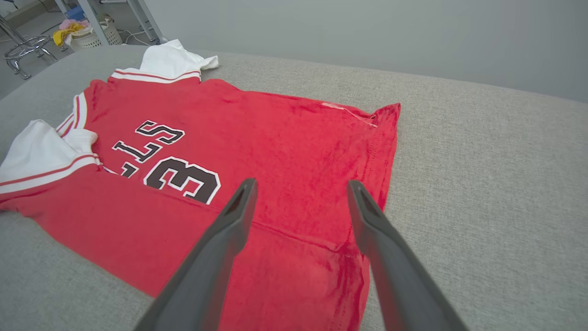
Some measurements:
Q1. Point x=124, y=32 is how far from the camera? Use cm. A rough figure will do. Format: JSON
A1. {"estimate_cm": 148}

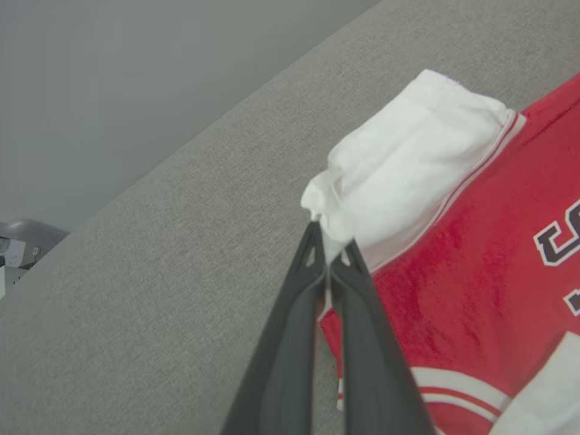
Q2. Point x=270, y=15 is how far from the camera? Use cm. A rough figure will do. Format: JSON
A2. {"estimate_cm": 46}

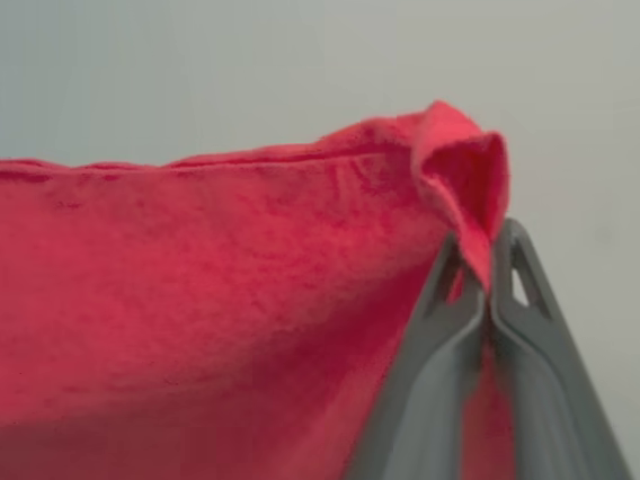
Q3. Point x=391, y=54 is how far from the camera? Use cm. A rough figure will do. Format: JSON
A3. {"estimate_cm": 43}

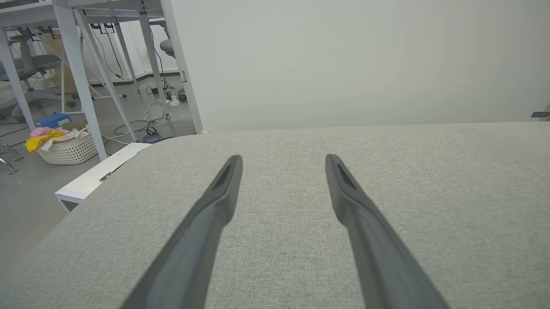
Q4. Point x=121, y=58 is how far from the camera? Use cm. A rough figure will do. Format: JSON
A4. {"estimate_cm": 241}

